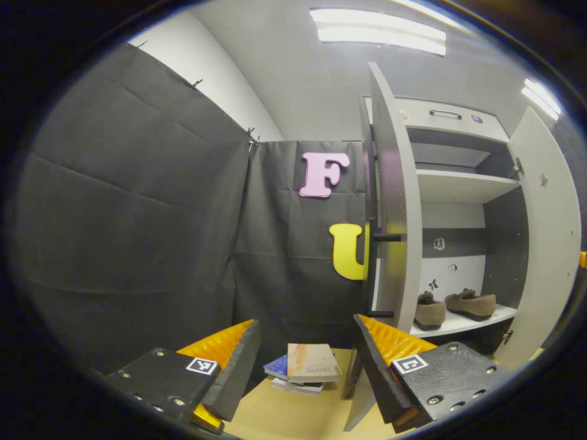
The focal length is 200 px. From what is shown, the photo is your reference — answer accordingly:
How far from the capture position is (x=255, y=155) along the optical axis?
1.331 metres

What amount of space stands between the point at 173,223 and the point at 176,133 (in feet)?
1.578

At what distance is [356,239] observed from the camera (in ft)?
3.453

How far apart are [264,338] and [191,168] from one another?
3.686 feet

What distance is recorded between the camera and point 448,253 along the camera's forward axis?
0.565 meters

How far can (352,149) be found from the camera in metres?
1.229

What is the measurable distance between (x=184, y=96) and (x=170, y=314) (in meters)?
1.201

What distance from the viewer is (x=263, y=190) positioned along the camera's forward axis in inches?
48.57

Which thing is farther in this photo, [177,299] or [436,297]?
[177,299]

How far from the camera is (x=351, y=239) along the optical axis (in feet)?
3.477

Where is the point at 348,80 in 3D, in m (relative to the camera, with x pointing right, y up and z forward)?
(0.613, 1.819, 1.636)

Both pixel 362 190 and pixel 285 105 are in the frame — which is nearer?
pixel 362 190

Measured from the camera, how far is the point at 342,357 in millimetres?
651

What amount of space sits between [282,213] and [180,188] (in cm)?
61.3

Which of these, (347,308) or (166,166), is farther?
(347,308)

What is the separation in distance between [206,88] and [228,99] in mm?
346

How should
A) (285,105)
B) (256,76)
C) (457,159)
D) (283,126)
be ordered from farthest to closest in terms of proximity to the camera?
(283,126)
(285,105)
(256,76)
(457,159)

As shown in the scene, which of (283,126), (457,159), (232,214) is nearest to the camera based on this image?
(457,159)

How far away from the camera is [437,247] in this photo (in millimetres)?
585

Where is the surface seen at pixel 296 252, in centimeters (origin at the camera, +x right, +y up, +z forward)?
(1.8, -20.7, 109.9)

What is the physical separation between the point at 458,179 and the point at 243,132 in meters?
1.355

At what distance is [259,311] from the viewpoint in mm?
999

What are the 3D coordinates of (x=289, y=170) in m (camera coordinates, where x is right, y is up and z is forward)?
(-0.028, 0.370, 1.259)
